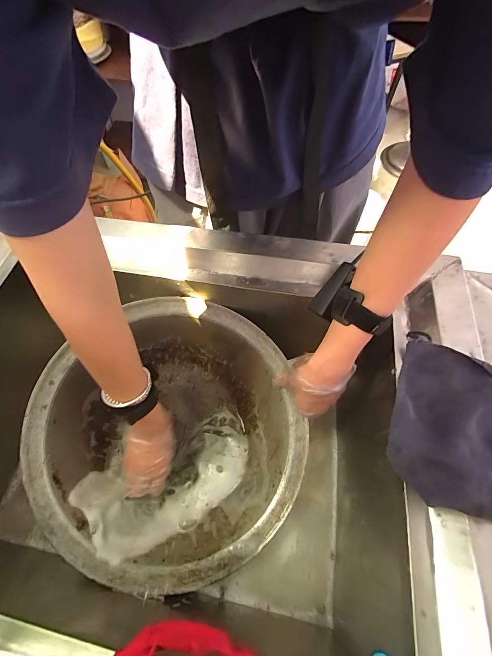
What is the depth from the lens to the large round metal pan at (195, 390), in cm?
48.4
